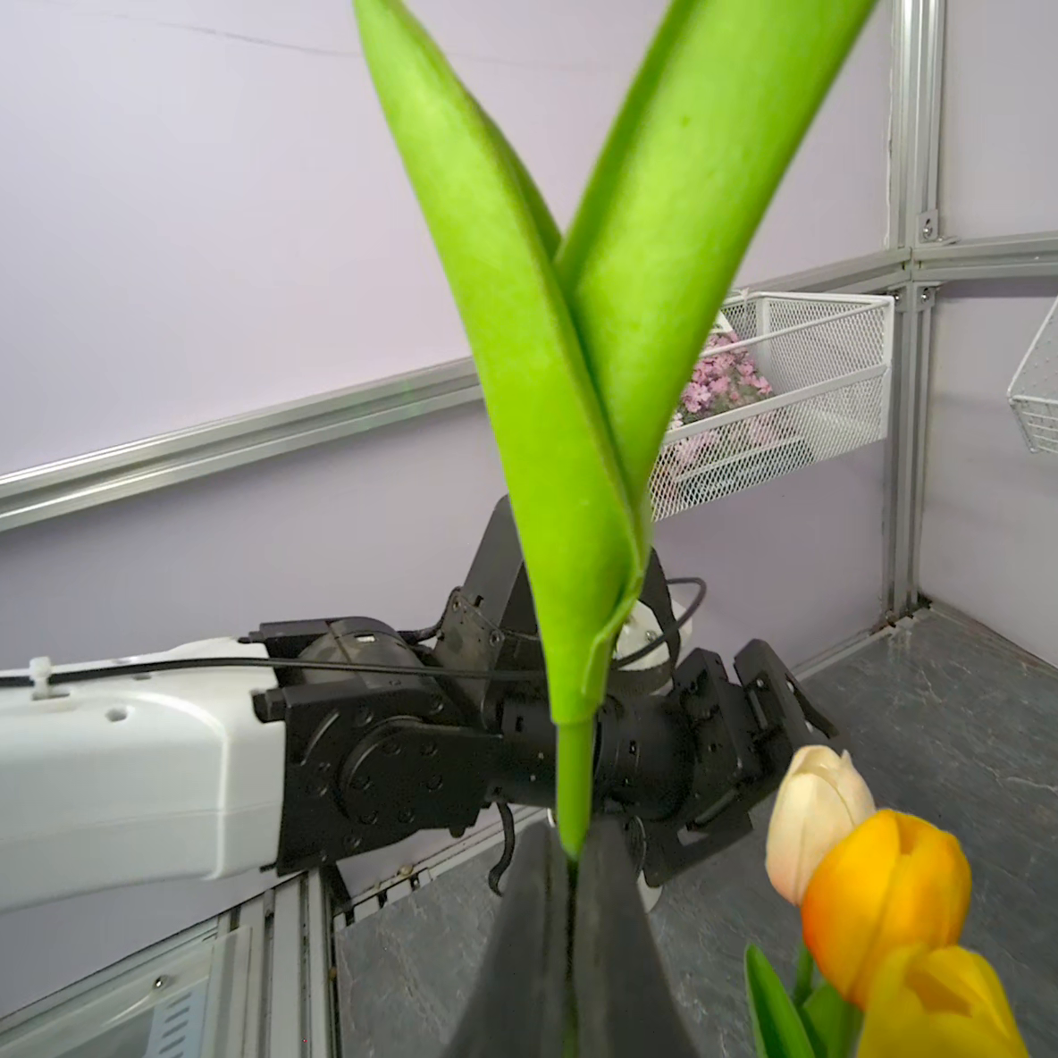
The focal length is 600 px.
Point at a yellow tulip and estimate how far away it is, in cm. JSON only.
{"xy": [888, 887], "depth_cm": 13.6}
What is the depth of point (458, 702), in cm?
20.9
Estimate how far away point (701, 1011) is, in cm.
40.7
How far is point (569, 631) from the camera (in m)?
0.081
